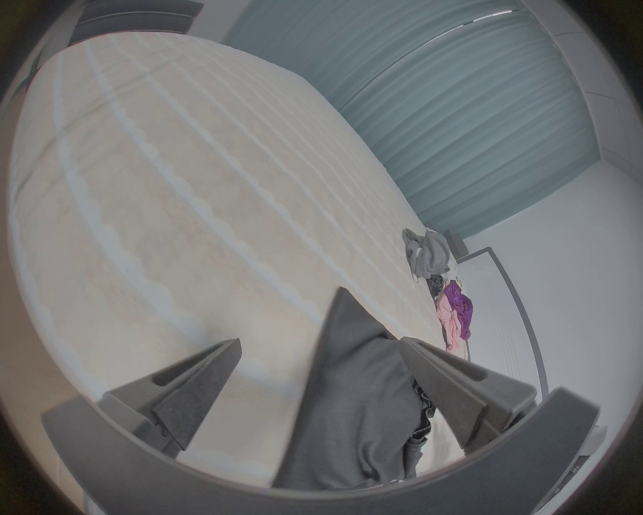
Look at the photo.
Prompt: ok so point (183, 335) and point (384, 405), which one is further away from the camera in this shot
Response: Point (384, 405)

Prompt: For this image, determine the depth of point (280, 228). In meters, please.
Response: About 0.193 m

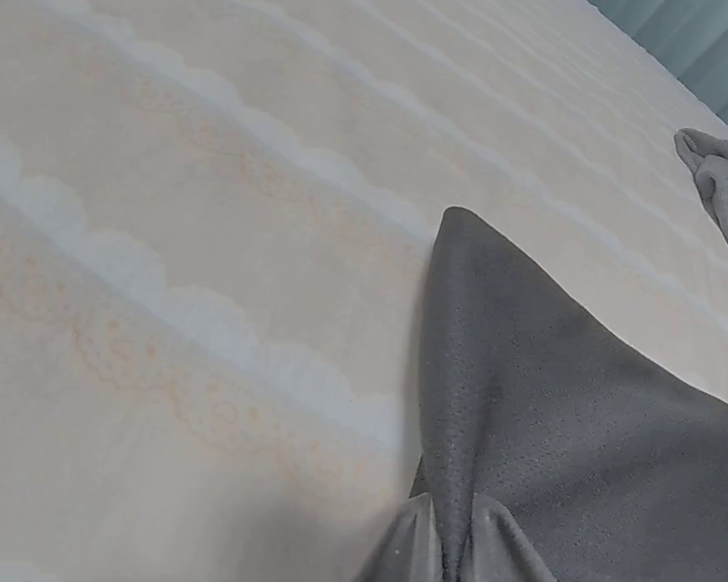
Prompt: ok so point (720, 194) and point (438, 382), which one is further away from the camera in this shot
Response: Point (720, 194)

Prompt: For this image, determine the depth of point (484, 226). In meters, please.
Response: About 0.164 m

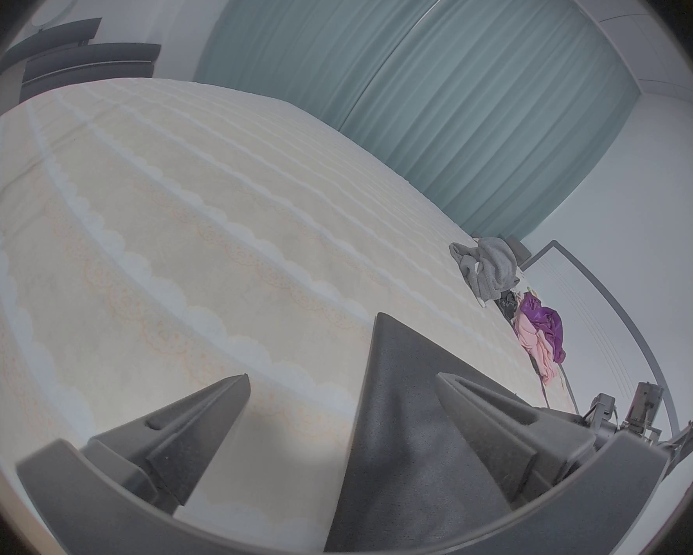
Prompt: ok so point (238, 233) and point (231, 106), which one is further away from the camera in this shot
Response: Point (231, 106)

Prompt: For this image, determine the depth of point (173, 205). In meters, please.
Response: About 0.126 m

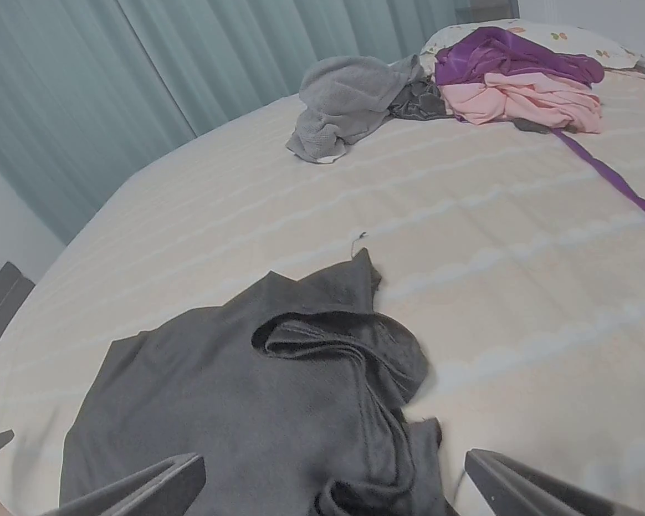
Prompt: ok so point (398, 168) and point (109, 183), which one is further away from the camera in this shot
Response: Point (109, 183)

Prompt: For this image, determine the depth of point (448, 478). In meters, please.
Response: About 0.101 m

